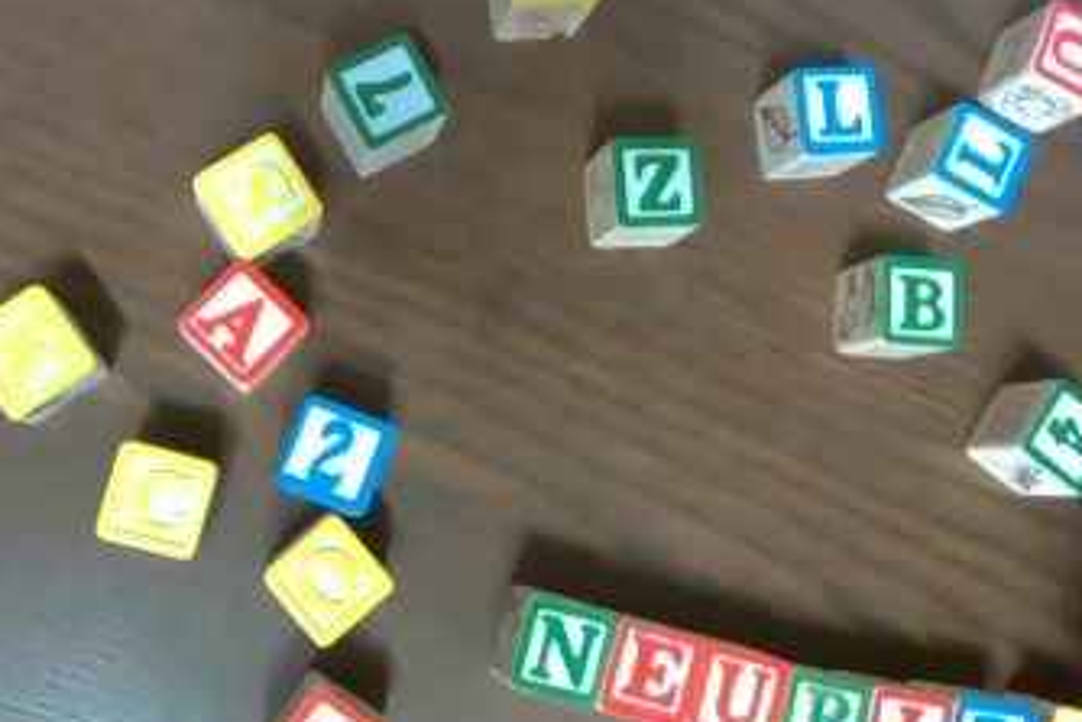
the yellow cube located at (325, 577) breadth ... 3.0 cm.
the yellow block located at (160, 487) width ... 2.9 cm.
